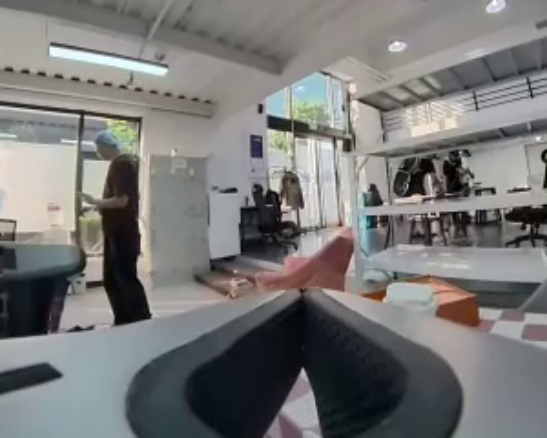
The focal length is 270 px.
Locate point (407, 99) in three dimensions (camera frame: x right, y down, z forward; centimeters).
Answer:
(109.1, -94.2, 191.3)

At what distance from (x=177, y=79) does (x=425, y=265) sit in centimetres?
397.1

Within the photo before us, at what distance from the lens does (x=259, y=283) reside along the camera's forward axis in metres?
2.145

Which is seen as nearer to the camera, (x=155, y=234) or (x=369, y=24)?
(x=369, y=24)

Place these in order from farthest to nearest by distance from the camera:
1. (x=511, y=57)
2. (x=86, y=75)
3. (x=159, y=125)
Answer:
(x=159, y=125) → (x=86, y=75) → (x=511, y=57)

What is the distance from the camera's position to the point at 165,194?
13.346 feet

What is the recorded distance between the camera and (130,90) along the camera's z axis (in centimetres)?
385.6

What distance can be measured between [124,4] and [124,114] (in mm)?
2442

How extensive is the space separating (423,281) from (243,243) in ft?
14.747

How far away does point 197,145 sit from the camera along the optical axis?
471.7 centimetres

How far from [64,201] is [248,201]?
124.82 inches

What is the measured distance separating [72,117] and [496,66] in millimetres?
5346

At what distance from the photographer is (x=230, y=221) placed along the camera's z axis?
4754mm

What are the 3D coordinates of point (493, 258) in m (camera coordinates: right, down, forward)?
(1.420, 0.326, 1.512)

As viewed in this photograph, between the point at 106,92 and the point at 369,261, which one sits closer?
the point at 369,261

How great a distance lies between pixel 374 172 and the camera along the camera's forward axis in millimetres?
7208

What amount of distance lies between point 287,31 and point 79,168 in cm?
372.4

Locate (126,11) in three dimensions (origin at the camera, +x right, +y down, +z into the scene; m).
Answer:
(-1.496, -1.896, 2.028)

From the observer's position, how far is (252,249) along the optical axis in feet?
16.816

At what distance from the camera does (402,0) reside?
1802 millimetres

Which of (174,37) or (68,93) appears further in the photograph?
(68,93)

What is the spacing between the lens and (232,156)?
512.0cm

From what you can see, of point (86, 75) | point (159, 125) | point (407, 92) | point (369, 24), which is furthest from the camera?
point (159, 125)
